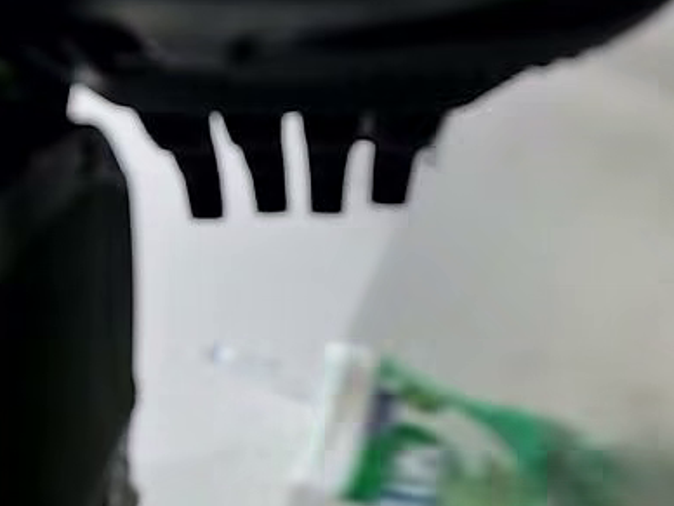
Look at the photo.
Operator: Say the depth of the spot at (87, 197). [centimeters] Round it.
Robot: 6 cm
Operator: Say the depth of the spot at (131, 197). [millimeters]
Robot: 72 mm
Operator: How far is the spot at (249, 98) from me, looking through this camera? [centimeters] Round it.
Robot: 7 cm
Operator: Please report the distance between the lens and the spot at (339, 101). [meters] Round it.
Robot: 0.07 m
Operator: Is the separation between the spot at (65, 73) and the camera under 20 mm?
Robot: no
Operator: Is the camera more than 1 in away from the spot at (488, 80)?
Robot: yes
